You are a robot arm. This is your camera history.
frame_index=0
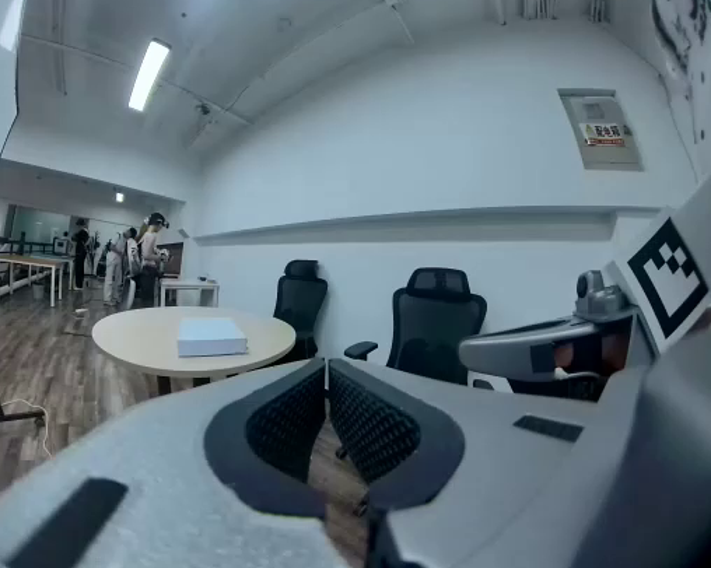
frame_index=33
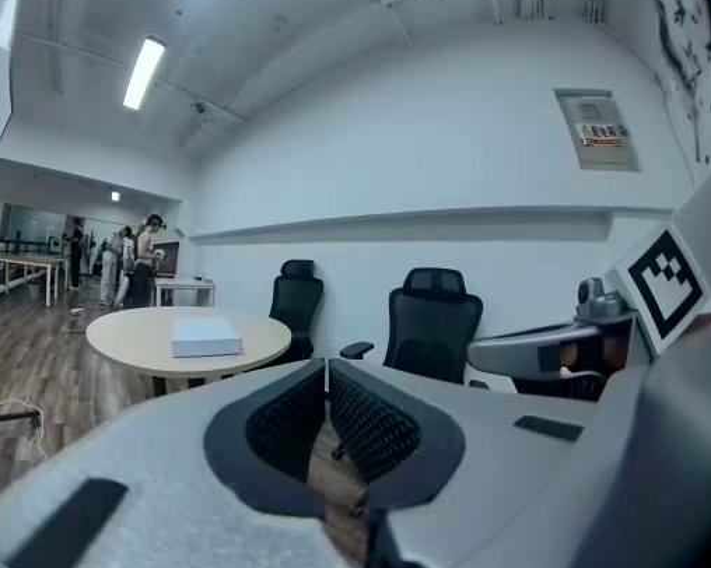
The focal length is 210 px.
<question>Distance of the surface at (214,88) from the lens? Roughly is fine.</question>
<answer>Around 5 ft.</answer>
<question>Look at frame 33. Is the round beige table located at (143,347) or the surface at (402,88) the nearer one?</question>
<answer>The round beige table located at (143,347).</answer>
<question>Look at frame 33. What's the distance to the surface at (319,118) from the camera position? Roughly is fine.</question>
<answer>Around 5 ft.</answer>
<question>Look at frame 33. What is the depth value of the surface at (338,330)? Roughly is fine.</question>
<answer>Around 5 ft.</answer>
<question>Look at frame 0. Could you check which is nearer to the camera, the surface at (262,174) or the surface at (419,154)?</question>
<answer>The surface at (419,154).</answer>
